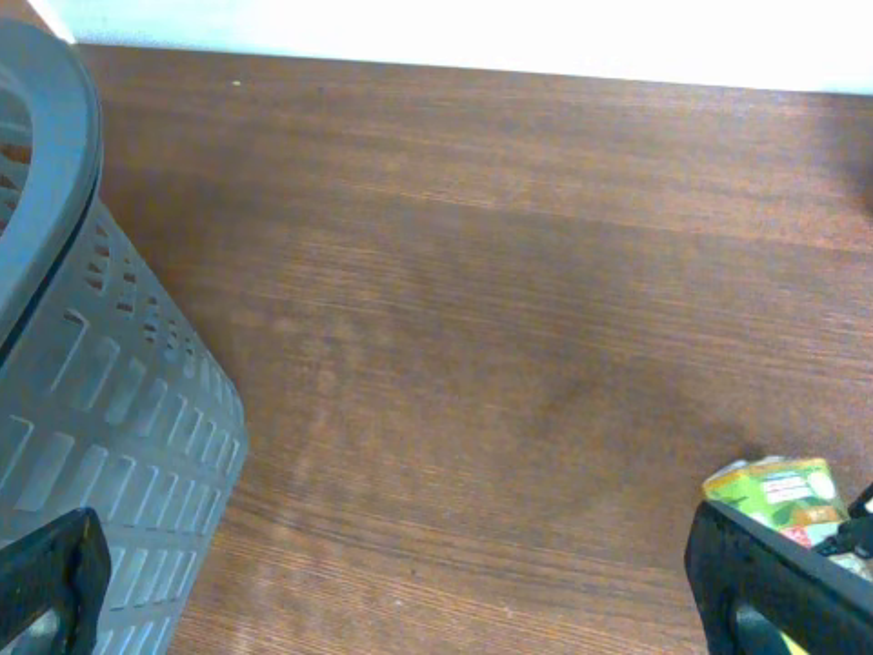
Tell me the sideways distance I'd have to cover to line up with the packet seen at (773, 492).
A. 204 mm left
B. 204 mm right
B.
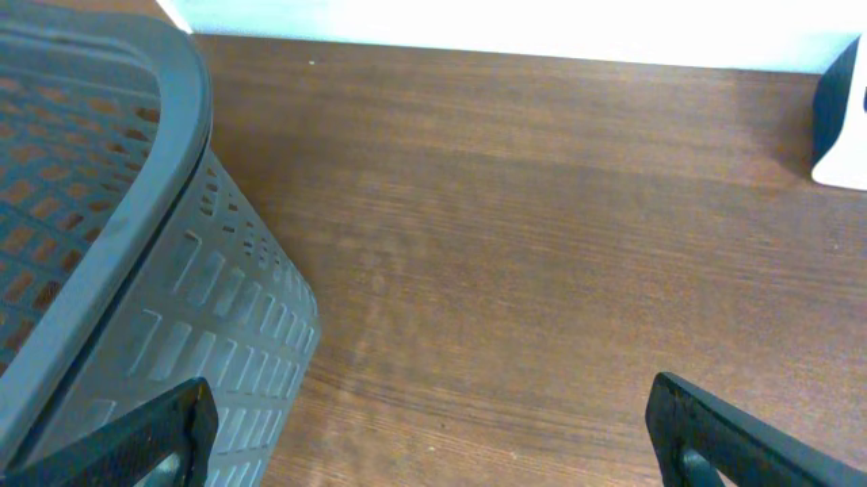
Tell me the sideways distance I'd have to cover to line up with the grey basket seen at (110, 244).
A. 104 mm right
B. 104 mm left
B.
